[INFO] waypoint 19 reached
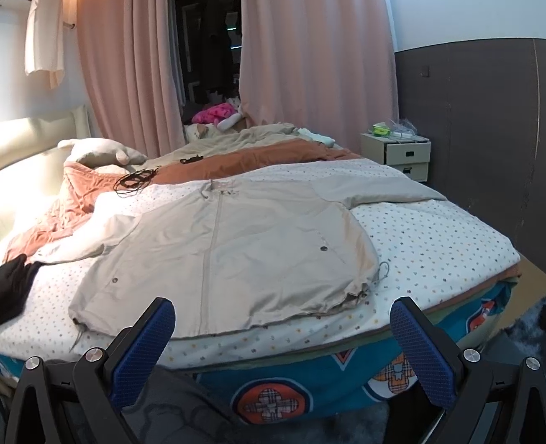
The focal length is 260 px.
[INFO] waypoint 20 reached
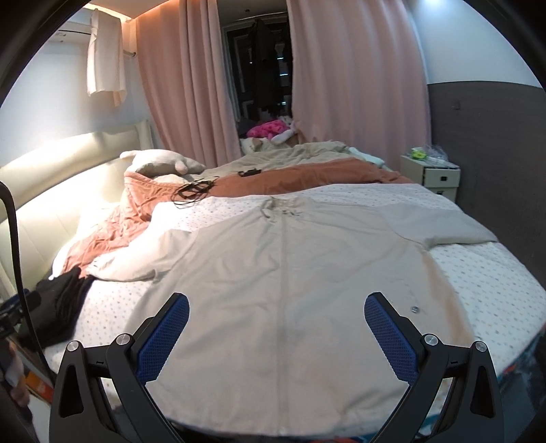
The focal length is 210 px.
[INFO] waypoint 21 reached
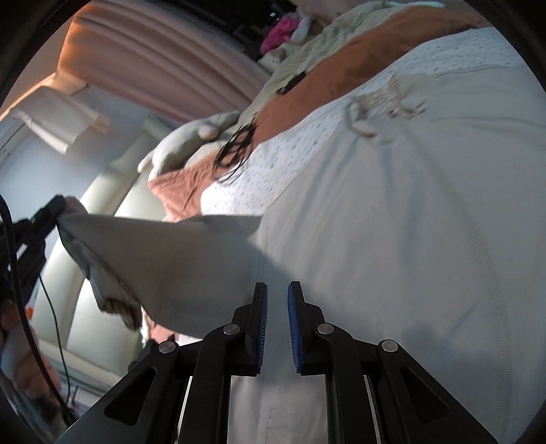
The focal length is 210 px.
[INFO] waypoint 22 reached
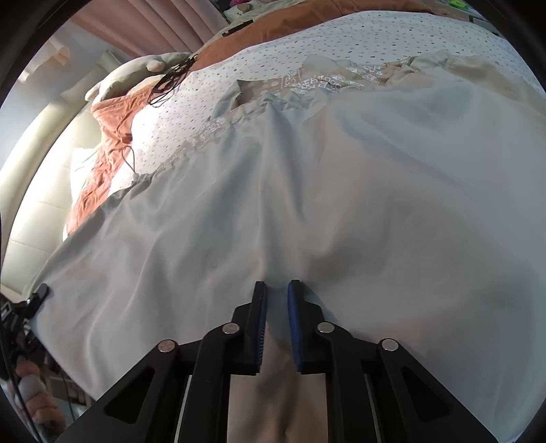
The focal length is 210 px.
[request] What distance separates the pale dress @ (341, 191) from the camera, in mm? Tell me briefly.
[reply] Somewhere near 119 mm.
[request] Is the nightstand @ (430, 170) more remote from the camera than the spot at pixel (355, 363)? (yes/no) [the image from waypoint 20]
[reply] yes
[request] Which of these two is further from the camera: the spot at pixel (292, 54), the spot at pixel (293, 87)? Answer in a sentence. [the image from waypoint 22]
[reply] It's the spot at pixel (292, 54).
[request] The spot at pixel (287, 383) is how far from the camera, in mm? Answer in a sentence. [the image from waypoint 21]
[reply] It's about 208 mm away.
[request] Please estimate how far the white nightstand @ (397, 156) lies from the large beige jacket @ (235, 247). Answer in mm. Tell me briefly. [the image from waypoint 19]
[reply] Just about 1543 mm.
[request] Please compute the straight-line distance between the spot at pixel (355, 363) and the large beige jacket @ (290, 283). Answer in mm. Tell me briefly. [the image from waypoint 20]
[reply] Straight line: 220 mm.
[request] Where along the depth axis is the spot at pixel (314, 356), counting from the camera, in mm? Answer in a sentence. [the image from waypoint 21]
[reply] It's about 69 mm away.
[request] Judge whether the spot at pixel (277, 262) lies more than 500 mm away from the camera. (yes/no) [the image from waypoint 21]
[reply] no
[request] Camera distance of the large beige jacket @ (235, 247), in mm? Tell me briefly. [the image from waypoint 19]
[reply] 564 mm from the camera.
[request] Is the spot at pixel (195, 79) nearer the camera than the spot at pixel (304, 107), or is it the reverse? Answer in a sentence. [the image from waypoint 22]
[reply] It's the spot at pixel (304, 107).
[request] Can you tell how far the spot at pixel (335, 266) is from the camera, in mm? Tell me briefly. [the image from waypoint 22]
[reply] Close to 103 mm.
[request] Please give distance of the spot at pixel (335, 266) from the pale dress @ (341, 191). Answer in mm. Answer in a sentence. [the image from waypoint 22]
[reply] It's about 46 mm.
